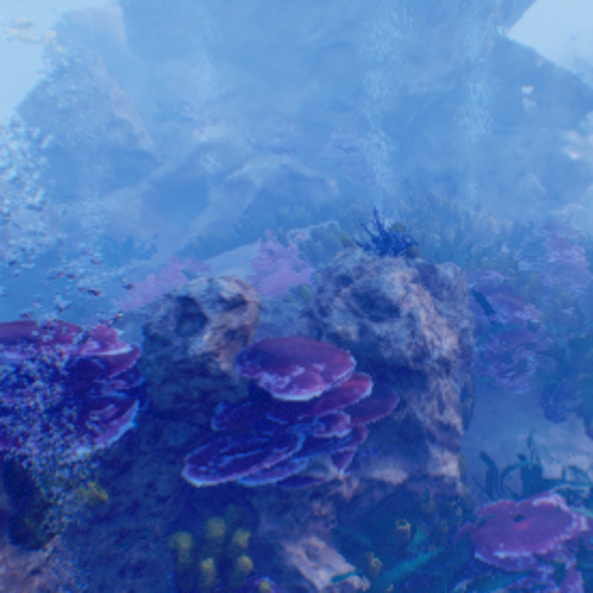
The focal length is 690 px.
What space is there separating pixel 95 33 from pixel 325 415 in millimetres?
23403

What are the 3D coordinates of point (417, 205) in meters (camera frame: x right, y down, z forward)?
(2.75, -2.02, 14.88)

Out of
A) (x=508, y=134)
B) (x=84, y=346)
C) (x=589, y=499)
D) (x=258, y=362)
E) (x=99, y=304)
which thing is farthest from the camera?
(x=508, y=134)

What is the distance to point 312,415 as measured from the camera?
18.3ft

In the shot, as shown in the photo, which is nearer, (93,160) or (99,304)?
(99,304)

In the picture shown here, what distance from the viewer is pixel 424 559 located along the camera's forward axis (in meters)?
5.61

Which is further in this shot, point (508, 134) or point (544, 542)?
point (508, 134)

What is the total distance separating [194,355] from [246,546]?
152 centimetres

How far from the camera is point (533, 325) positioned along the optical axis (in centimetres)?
777

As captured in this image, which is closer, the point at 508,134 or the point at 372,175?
the point at 372,175

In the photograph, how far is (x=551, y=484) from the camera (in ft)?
23.3

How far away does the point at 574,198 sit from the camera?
58.5ft

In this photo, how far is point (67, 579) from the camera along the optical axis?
5.17m

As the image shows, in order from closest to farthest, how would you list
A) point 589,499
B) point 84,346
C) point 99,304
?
point 84,346 < point 589,499 < point 99,304

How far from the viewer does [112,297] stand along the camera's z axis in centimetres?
1582

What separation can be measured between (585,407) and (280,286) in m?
5.78

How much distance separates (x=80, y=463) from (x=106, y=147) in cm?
1418

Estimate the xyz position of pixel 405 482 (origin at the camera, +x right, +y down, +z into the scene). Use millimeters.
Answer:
(1053, 1742, 6394)

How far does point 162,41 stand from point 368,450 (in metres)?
18.4

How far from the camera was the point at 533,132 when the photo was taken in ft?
60.0

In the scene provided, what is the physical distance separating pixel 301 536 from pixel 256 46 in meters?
17.3

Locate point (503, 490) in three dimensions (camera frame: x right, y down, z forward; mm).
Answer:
(2164, 2010, 6854)

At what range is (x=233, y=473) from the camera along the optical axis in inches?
199
